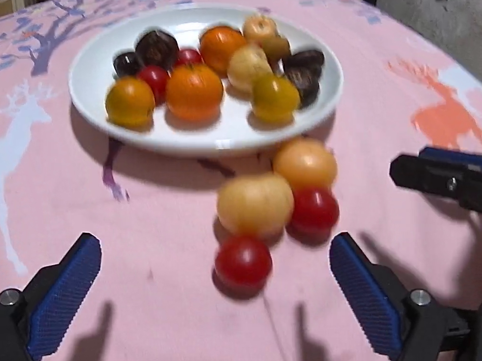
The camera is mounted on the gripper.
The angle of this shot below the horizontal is 52 degrees.
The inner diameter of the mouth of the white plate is 24.5 centimeters.
